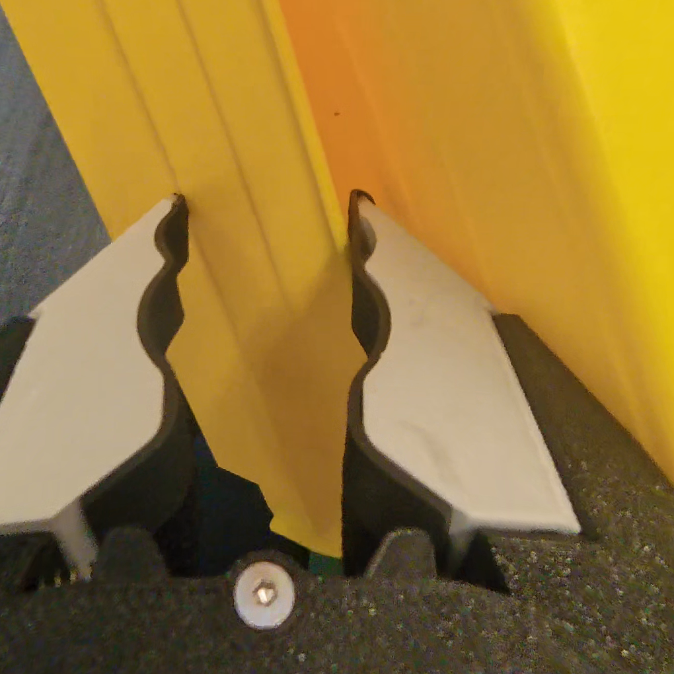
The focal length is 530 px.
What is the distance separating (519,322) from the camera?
0.320ft

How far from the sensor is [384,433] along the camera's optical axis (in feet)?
0.254

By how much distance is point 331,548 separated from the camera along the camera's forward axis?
0.625ft

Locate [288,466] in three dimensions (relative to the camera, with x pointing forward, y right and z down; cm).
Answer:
(17.8, -1.7, 3.9)

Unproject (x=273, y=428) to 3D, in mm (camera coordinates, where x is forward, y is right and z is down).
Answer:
(172, -21, 27)

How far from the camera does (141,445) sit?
70 millimetres

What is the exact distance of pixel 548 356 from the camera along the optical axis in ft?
0.298

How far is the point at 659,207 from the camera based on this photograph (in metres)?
0.075

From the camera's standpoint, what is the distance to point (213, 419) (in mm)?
191

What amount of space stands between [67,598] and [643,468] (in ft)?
0.229

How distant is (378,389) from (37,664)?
5.2 centimetres

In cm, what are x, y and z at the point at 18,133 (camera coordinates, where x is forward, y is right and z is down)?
(94.3, -63.4, -40.4)

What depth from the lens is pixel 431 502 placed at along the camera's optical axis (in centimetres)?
7.1

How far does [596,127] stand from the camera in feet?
0.235

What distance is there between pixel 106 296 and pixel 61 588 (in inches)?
2.04
